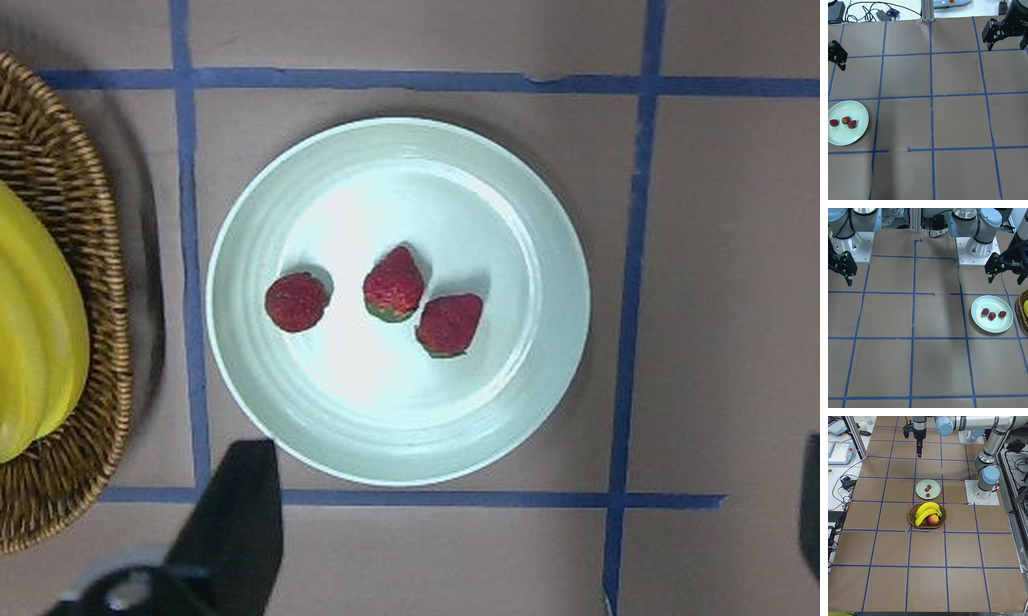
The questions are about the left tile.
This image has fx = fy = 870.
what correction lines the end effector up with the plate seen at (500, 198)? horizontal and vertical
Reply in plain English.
0.7cm left and 0.5cm up.
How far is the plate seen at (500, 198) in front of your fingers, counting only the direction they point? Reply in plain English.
The plate seen at (500, 198) is 29.4cm ahead.
